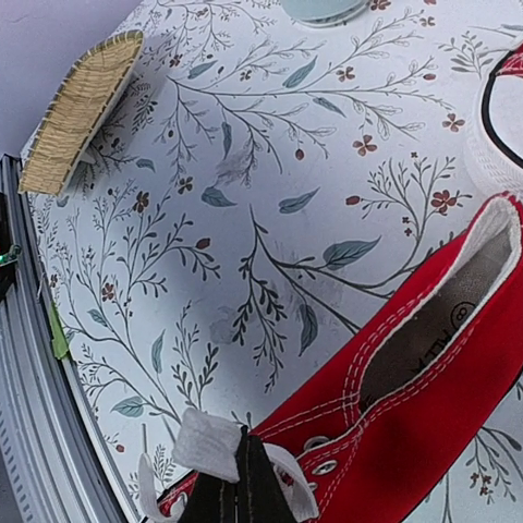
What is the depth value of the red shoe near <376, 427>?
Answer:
About 4.6 inches.
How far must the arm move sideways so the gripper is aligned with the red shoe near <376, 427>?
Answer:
2.0 inches to the right.
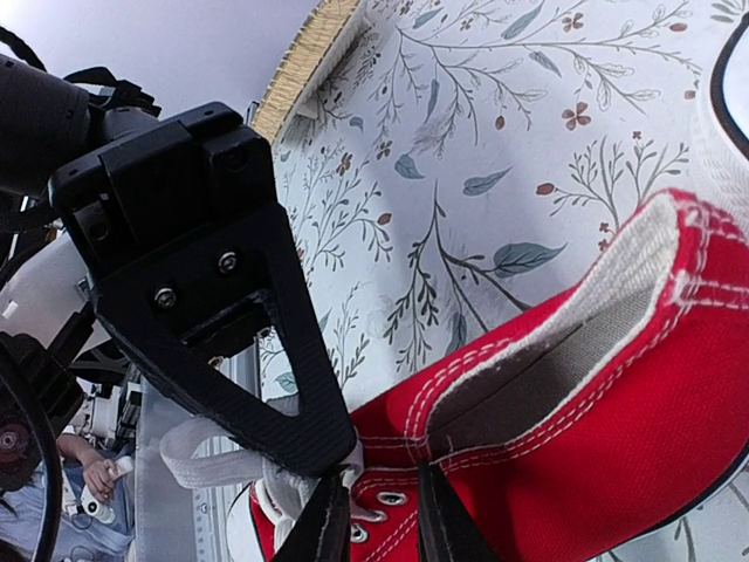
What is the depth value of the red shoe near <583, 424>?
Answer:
About 2.7 inches.
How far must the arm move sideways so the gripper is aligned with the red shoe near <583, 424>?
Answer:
1.6 inches to the right.
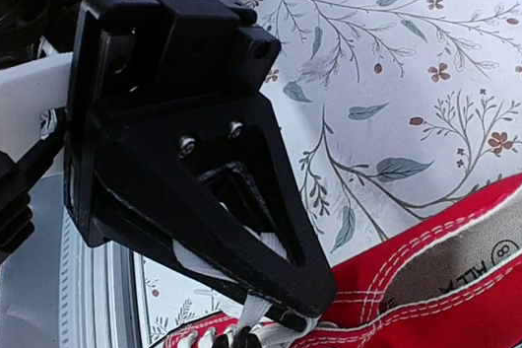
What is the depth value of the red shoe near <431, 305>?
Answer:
About 3.7 inches.
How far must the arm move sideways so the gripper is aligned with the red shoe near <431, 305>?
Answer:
2.6 inches to the right.
